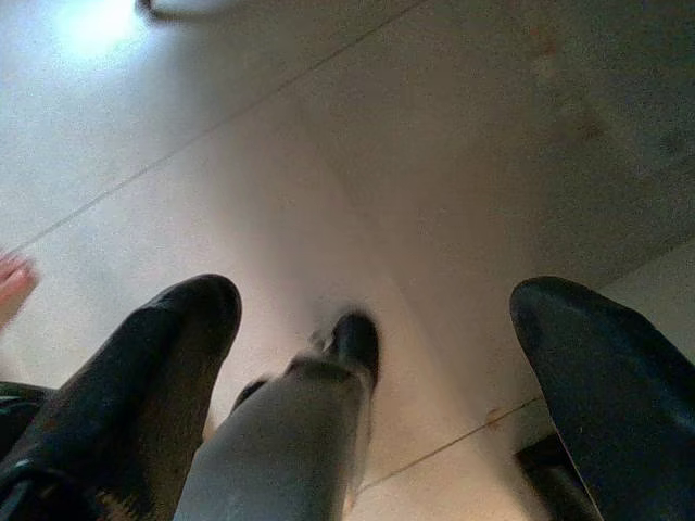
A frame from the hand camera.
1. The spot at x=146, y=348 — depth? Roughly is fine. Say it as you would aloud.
sixty-five millimetres
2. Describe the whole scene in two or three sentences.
The camera looks down past two dark gripper fingers at a pale floor with thin seam lines. Between the fingers is a leg in greyish trousers with a dark shoe, and part of a hand shows at the left edge. The picture is grainy and somewhat blurred, with a bright reflection on the floor at the upper left.
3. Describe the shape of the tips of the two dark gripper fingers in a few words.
Rounded, tapering tips
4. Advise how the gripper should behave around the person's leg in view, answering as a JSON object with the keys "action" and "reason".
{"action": "Do not grasp it; keep the gripper still or move it slowly away.", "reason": "It is part of a person, and contact could hurt or trip them."}
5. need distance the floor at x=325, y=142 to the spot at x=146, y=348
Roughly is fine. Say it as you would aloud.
five hundred sixty-seven millimetres
